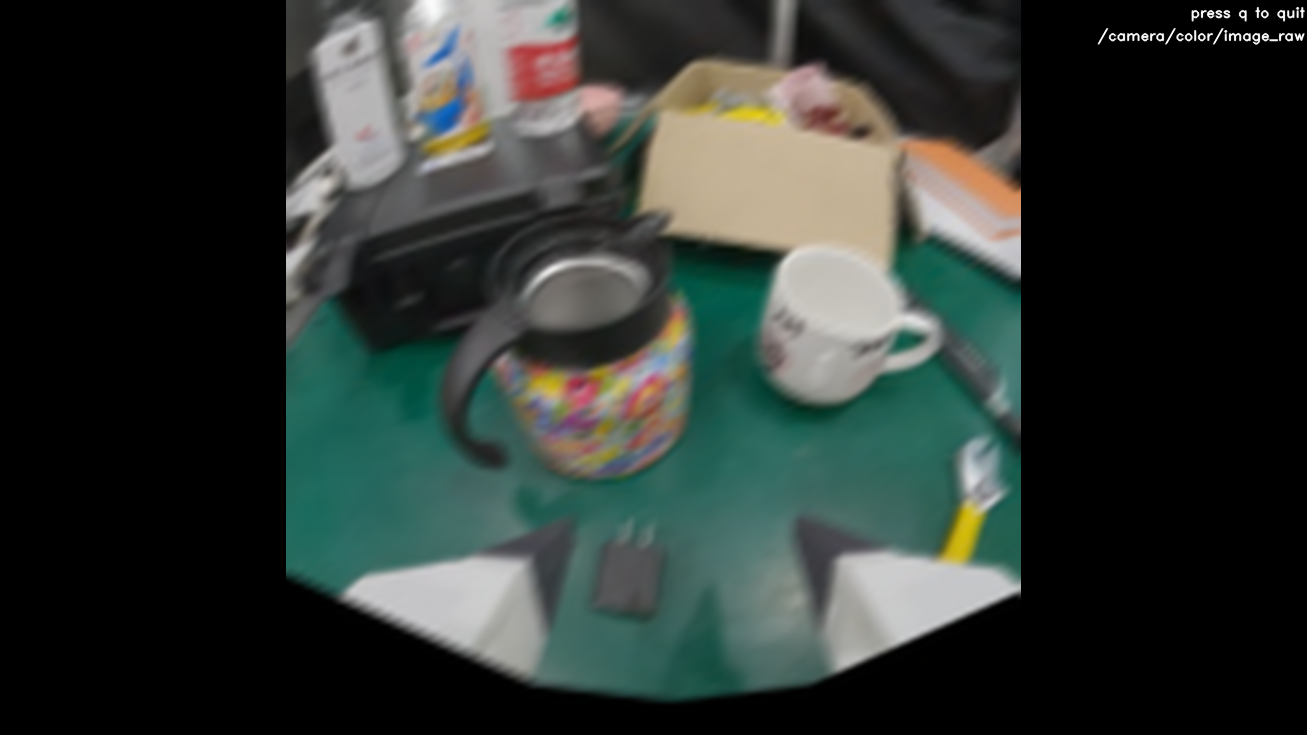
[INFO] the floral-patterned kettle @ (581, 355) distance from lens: 19.3 centimeters
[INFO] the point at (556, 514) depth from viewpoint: 26.0 centimeters
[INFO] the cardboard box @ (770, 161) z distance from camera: 34.4 centimeters
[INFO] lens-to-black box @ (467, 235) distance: 27.9 centimeters
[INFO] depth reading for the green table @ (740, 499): 26.3 centimeters
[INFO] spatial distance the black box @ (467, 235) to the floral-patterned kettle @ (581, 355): 15.8 centimeters
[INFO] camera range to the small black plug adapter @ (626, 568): 21.9 centimeters
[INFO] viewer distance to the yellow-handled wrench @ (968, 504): 22.9 centimeters
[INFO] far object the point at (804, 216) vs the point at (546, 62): the point at (804, 216)
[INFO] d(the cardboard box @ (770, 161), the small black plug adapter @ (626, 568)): 33.9 centimeters
